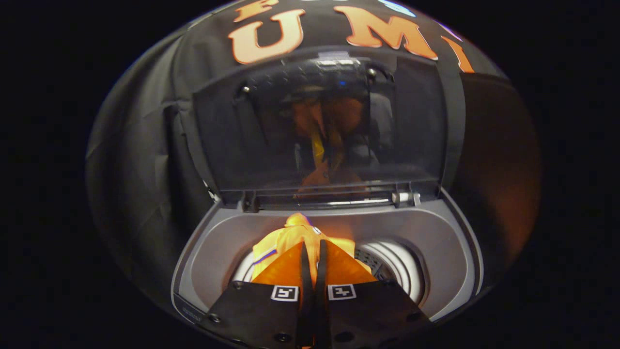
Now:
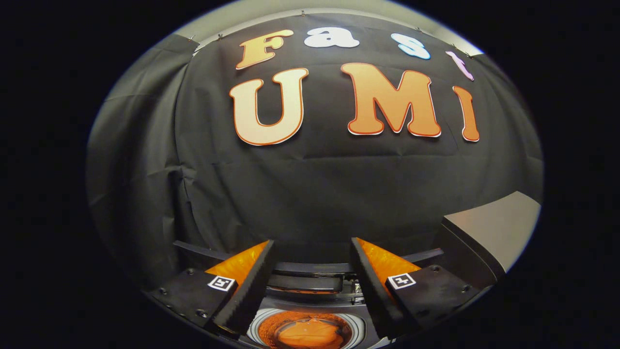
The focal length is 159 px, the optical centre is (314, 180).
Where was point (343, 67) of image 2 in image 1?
[336, 7]
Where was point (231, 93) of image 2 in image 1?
[230, 36]
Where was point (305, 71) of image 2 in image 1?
[302, 10]
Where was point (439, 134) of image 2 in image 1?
[436, 57]
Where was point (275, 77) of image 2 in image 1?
[273, 17]
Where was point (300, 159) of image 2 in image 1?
hidden
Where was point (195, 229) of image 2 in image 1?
[190, 164]
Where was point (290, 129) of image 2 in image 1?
[291, 43]
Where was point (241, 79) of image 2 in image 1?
[239, 26]
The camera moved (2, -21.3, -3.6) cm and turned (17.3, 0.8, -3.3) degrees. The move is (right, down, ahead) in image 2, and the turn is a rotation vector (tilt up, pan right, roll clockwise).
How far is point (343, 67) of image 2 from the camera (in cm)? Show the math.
Match in image 1: (336, 7)
Lens distortion: too large to triangulate
Depth by eye: about 43.0 cm
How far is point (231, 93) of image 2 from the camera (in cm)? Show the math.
Match in image 1: (230, 36)
Lens distortion: too large to triangulate
Depth by eye: about 50.9 cm
